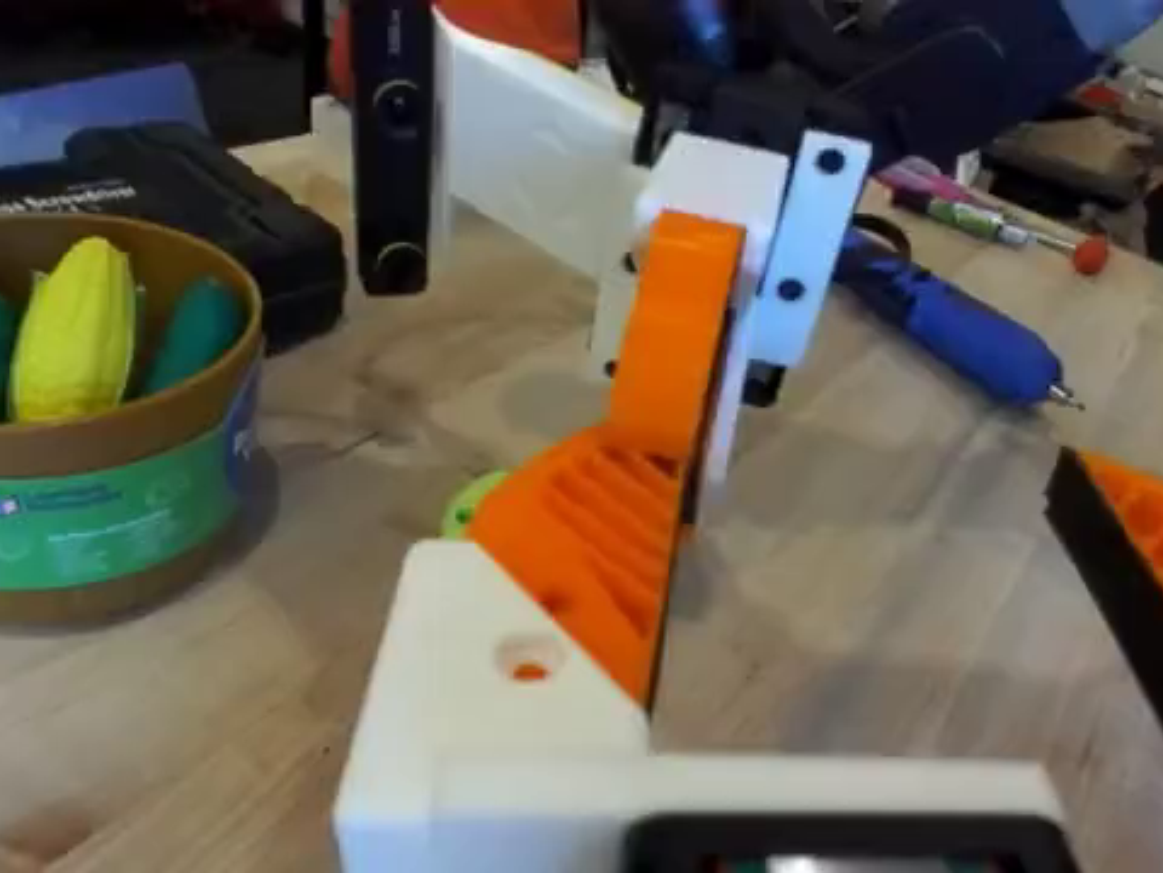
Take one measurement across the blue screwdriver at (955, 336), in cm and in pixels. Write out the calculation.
Real span ≈ 4.5 cm
Edge pixels: (941, 361), (977, 300)
Span in pixels = √((977 - 941)² + (361 - 300)²) = 71 px
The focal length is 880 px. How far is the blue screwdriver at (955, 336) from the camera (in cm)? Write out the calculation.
Distance from the camera = focal length × real span / span in pixels = 880 × 4.5 / 71 = 55.8 cm
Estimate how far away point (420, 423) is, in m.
0.44
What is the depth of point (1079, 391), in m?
0.61
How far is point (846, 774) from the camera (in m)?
0.08
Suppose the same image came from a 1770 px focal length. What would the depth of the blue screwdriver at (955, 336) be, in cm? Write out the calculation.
Distance from the camera = focal length × real span / span in pixels = 1770 × 4.5 / 71 = 112.2 cm
